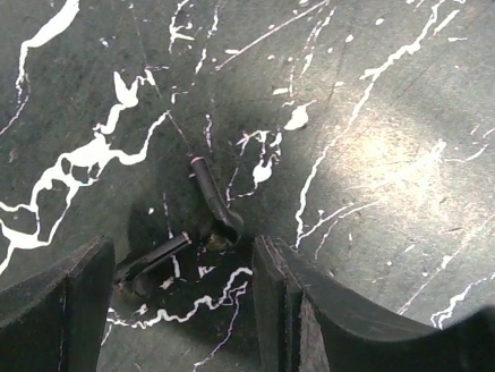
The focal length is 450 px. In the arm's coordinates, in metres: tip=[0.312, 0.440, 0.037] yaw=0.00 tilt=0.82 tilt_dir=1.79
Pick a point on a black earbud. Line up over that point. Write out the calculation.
Black earbud: pixel (214, 200)
Going straight down, the gripper lands at: (191, 236)
Gap right in the picture ~ 0.008 m
Gap up in the picture ~ 0.014 m
Picture right, in the arm's axes = (cos(yaw), sin(yaw)) = (cos(0.00), sin(0.00)) = (1.000, 0.000)
Picture up, in the arm's axes = (-sin(yaw), cos(yaw)) = (0.000, 1.000)
Move = gap right * picture right + gap up * picture up = 0.008 * (1.000, 0.000) + 0.014 * (0.000, 1.000) = (0.008, 0.014) m
Goal = tip + move = (0.312, 0.440) + (0.008, 0.014) = (0.320, 0.454) m
Distance to move = sqrt(0.008**2 + 0.014**2) = 0.016 m
Already lined up (within 0.02 m)? 0.016 < 0.02, so yes
